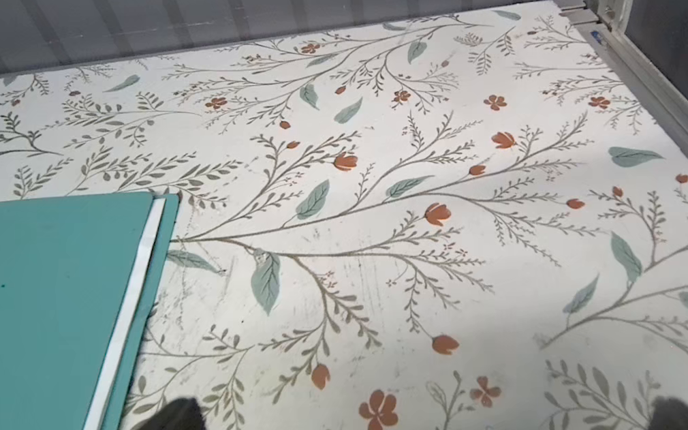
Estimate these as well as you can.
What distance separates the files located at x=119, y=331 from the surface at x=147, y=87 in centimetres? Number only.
21.4
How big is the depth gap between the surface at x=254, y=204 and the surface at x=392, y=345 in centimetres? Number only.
7.5
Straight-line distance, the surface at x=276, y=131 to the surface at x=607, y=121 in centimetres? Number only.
23.2
